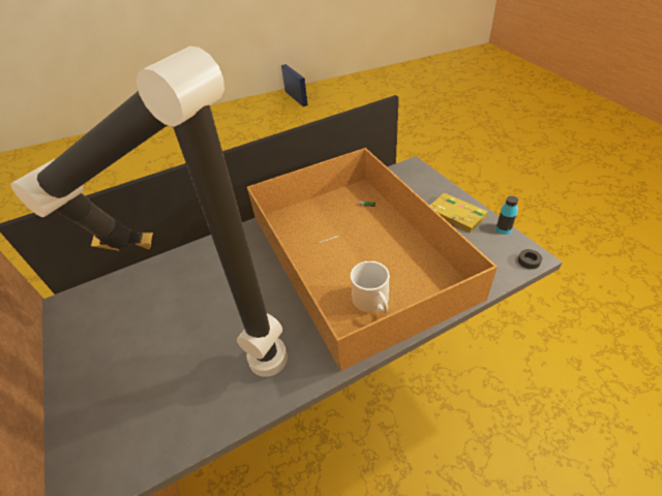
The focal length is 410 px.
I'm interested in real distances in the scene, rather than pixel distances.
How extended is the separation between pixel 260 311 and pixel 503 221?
73.0 centimetres

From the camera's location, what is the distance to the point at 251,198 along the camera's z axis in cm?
119.9

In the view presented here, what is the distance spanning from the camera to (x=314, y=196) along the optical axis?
4.380 ft

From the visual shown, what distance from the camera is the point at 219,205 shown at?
57.2 cm

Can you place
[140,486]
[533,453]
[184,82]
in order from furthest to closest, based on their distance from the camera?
1. [533,453]
2. [140,486]
3. [184,82]

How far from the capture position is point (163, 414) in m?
0.85

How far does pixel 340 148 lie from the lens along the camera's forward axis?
57.29 inches

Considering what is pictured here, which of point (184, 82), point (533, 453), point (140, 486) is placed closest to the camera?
point (184, 82)

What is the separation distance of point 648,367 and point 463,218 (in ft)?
4.41

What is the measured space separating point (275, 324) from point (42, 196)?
46.0 cm

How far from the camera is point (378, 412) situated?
1.75m

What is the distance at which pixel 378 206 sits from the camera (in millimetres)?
1277

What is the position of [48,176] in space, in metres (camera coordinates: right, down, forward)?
(-0.422, -0.107, 0.607)

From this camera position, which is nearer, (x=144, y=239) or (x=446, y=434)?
(x=144, y=239)

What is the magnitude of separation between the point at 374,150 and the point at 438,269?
643 mm

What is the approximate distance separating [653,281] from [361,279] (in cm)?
195.4

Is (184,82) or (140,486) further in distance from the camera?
(140,486)

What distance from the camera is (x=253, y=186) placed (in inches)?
47.51

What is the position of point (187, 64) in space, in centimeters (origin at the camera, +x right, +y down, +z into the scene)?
(-15.8, -20.3, 44.9)

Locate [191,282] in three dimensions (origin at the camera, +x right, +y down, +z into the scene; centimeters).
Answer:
(-37.9, 9.4, 110.8)

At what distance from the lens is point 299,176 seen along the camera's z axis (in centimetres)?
125.6

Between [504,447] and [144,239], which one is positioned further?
[504,447]

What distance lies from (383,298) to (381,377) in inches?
41.76
